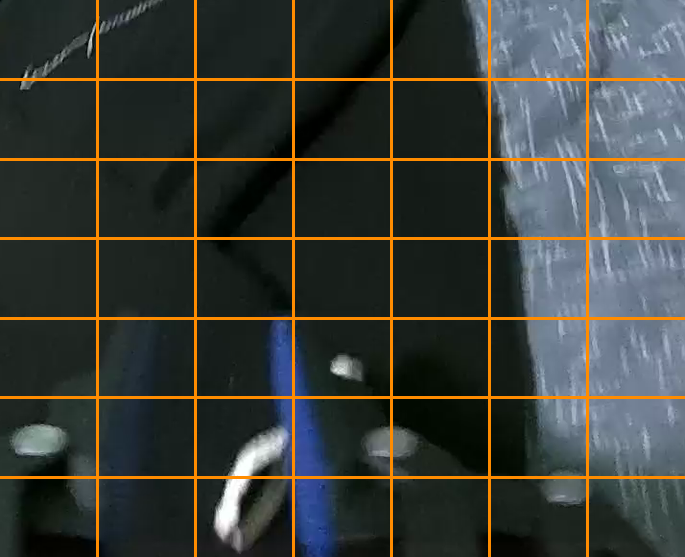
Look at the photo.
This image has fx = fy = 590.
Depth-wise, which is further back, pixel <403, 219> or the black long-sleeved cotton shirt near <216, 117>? The black long-sleeved cotton shirt near <216, 117>, by depth.
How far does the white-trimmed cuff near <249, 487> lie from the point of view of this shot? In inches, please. It's roughly 7.0 inches from the lens.
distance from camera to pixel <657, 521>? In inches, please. Looks like 5.3 inches.
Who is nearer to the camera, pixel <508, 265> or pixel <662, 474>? Pixel <662, 474> is closer to the camera.
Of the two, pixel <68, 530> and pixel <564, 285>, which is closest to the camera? Pixel <68, 530>, by the look of it.
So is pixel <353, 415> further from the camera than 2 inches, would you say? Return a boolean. True
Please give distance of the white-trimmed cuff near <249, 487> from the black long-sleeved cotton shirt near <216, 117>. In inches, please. ~6.0 inches
